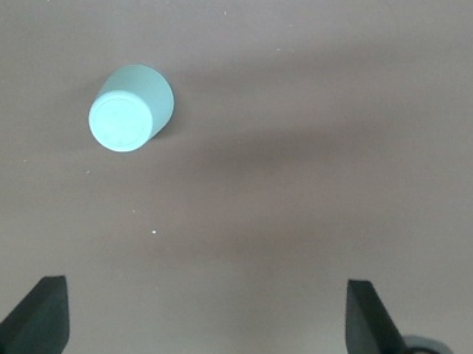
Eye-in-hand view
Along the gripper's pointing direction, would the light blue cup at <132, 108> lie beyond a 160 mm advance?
yes
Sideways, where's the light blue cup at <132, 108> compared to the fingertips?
82 mm left
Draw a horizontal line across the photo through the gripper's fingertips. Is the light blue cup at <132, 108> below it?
no
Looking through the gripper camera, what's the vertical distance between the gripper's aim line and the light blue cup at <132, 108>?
40 mm up
